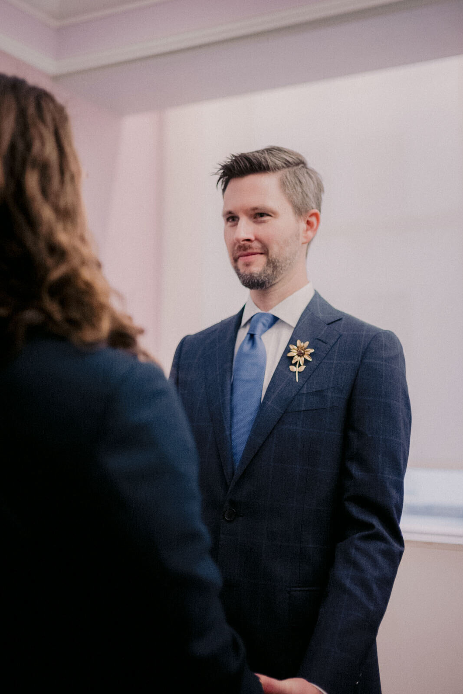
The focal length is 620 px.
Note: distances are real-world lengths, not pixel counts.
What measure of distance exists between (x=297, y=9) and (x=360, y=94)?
704mm

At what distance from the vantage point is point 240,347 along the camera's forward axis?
1596mm

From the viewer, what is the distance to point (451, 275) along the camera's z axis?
271cm

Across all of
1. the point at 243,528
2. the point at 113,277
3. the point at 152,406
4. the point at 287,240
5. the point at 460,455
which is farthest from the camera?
the point at 113,277

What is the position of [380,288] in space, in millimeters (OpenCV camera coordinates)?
(688, -271, 2865)

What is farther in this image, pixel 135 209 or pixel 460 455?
pixel 135 209

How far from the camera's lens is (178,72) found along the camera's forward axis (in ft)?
9.17

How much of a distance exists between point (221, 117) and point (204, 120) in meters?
0.10

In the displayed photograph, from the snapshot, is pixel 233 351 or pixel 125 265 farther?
pixel 125 265

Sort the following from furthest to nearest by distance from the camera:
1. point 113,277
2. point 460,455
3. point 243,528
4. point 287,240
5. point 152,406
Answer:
point 113,277, point 460,455, point 287,240, point 243,528, point 152,406

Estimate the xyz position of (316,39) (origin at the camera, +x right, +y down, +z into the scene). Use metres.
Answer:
(0.34, -1.23, 2.48)

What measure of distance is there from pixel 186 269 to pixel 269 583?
2.27 m

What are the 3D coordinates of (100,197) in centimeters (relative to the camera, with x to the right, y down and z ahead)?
(-67, -76, 318)

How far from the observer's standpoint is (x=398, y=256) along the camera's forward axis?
2.83 metres

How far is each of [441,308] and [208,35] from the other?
152cm

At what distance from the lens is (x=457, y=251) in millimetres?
2717

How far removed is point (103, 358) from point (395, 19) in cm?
224

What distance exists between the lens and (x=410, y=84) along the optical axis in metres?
2.88

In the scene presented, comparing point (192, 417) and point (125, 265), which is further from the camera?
point (125, 265)

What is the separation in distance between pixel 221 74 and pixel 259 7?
1.12 ft

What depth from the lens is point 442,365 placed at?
106 inches

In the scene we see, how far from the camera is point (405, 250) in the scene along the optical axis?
111 inches

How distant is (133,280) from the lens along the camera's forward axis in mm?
3355
